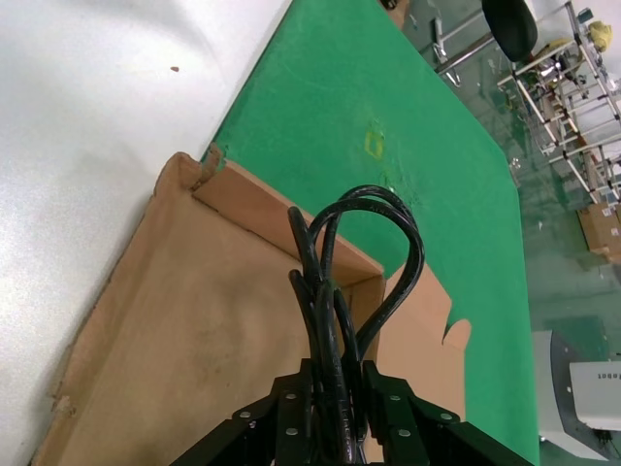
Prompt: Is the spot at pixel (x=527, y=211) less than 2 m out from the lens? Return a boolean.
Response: false

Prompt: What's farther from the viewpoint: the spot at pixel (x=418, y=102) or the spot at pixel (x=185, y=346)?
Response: the spot at pixel (x=418, y=102)

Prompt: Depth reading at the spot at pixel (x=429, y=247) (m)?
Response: 0.510 m

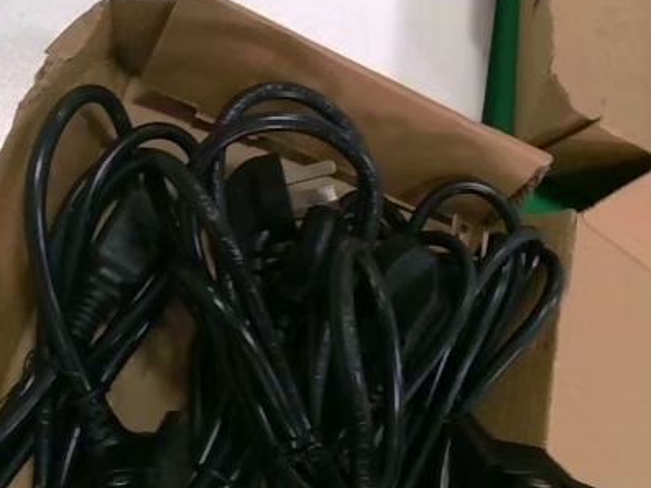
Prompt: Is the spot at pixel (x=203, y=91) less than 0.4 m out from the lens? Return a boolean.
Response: true

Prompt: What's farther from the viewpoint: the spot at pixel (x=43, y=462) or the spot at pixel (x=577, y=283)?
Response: the spot at pixel (x=577, y=283)

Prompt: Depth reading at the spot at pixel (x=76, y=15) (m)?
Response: 0.263 m

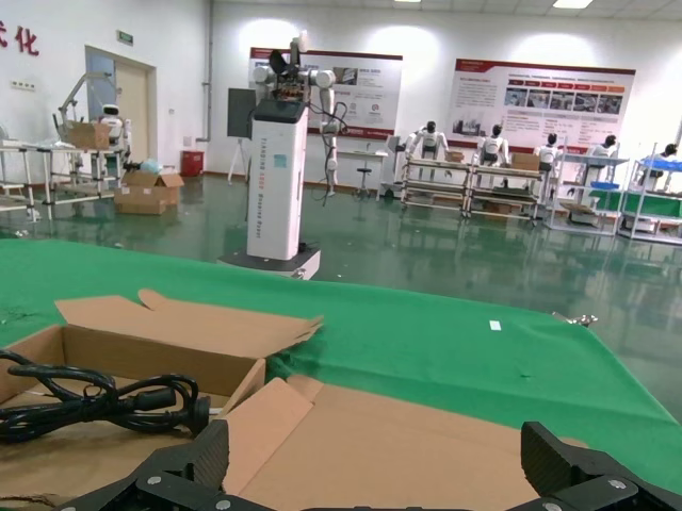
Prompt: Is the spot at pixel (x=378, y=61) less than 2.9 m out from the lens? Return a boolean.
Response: false

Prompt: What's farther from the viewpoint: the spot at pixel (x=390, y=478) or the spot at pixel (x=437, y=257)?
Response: the spot at pixel (x=437, y=257)

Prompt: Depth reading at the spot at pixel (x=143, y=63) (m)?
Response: 5.921 m

